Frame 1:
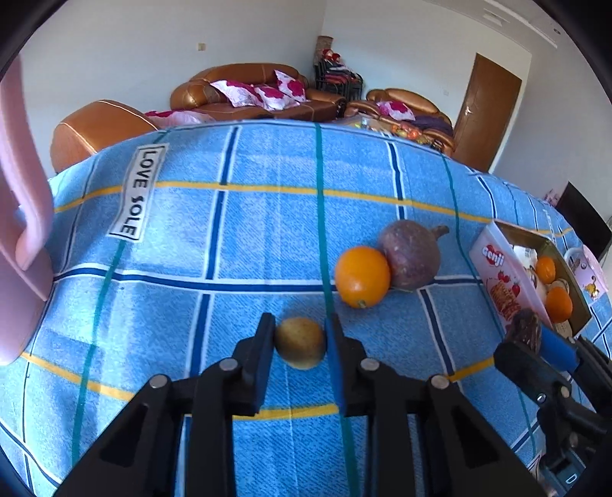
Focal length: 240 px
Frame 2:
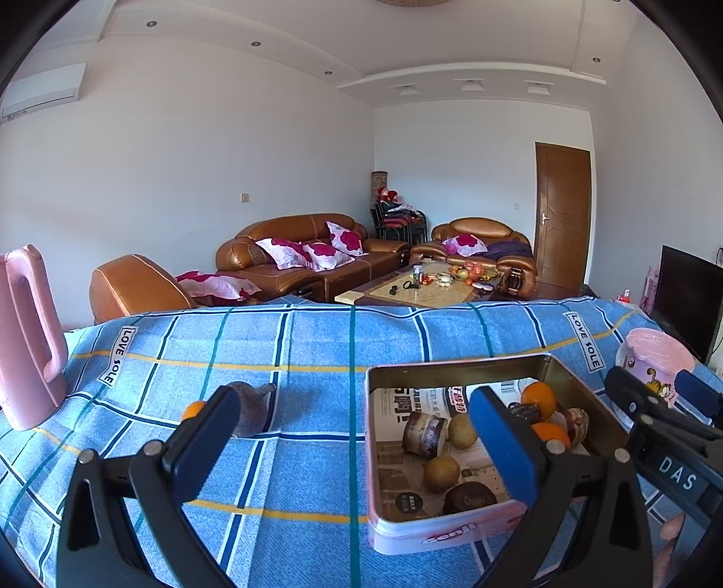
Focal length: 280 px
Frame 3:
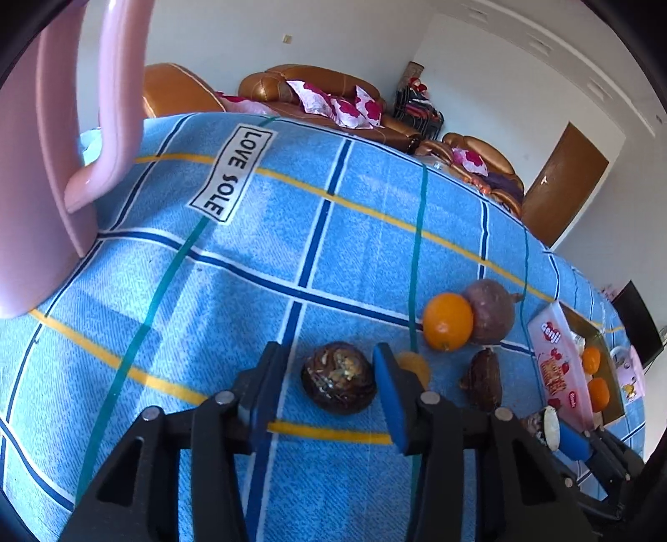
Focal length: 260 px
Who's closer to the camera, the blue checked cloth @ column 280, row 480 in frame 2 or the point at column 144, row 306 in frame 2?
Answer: The closer one is the blue checked cloth @ column 280, row 480 in frame 2.
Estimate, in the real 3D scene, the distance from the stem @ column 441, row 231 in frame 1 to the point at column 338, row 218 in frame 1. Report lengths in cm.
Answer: Close to 8.2 centimeters.
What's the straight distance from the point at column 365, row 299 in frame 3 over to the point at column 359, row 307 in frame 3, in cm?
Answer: The distance is about 0.8 centimeters.
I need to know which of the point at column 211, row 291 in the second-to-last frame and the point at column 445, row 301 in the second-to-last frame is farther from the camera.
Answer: The point at column 445, row 301 in the second-to-last frame is deeper.
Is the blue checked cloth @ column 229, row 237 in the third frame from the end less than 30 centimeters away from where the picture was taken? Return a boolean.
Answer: true
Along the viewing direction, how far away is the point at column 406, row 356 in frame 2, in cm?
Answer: Close to 28.1 centimeters.
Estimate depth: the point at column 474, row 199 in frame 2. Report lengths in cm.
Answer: 353.0 centimeters.
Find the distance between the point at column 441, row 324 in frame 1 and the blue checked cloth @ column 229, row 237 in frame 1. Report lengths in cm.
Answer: They're about 16.6 centimeters apart.
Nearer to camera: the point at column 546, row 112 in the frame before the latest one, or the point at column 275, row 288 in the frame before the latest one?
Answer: The point at column 275, row 288 in the frame before the latest one sits closer.
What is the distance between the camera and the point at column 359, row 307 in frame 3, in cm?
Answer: Roughly 16.0 centimeters.
